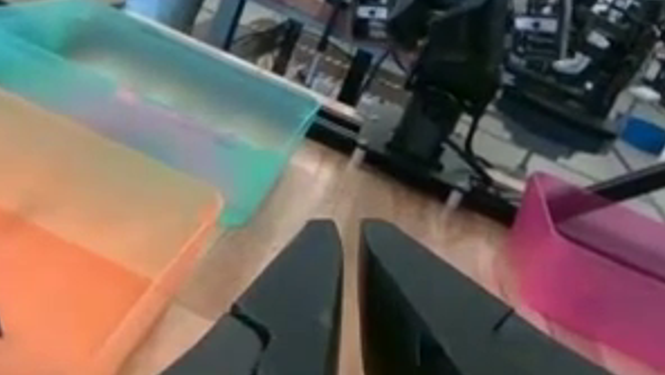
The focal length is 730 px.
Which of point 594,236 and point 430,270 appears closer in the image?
point 430,270

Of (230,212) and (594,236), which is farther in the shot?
(594,236)

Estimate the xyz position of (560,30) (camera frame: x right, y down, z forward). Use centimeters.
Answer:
(19.1, -13.3, 61.6)

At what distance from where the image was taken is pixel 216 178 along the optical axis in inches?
20.73

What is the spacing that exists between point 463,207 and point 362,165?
114 mm

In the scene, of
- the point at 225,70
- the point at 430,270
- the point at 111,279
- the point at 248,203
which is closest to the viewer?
the point at 430,270

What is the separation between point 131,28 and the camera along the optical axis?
71.3cm

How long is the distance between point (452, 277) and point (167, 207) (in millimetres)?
355

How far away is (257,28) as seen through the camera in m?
1.962

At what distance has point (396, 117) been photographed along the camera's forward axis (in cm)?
84.4

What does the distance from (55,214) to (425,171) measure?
0.425m

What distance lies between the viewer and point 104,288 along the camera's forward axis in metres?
0.405

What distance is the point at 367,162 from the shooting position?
77.2 centimetres

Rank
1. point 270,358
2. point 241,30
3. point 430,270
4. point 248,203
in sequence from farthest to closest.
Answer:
1. point 241,30
2. point 248,203
3. point 430,270
4. point 270,358

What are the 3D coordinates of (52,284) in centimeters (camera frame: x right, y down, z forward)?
(-15.2, 5.2, 39.1)

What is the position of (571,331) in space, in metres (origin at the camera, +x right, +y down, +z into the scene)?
(0.191, 0.114, 0.604)

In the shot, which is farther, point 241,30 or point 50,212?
point 241,30

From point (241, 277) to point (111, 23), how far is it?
36.1 centimetres

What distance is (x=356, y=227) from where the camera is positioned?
24.22 inches

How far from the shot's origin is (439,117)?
0.766 metres

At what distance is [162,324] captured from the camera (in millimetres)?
399

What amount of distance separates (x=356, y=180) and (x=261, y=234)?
19.4 centimetres

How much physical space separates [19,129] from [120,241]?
9.1 centimetres
